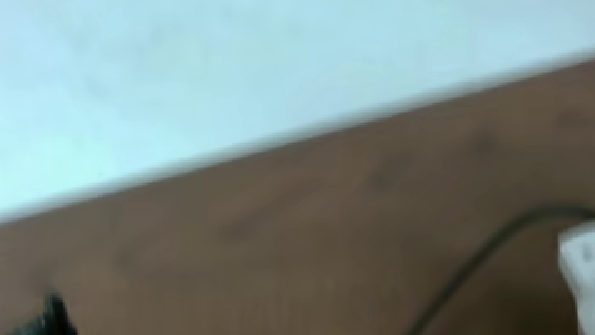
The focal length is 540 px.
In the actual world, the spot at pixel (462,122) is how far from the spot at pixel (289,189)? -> Approx. 16.9 cm
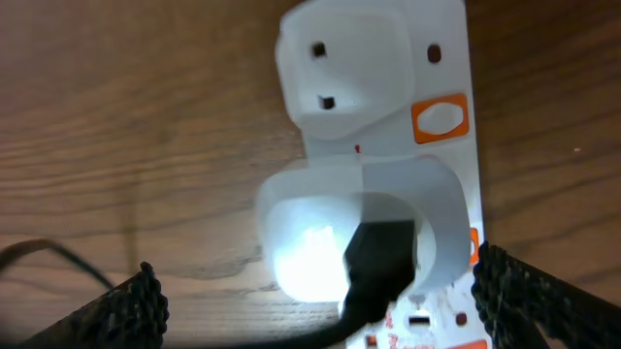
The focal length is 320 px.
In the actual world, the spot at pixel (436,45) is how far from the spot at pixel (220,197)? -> Approx. 12.7 cm
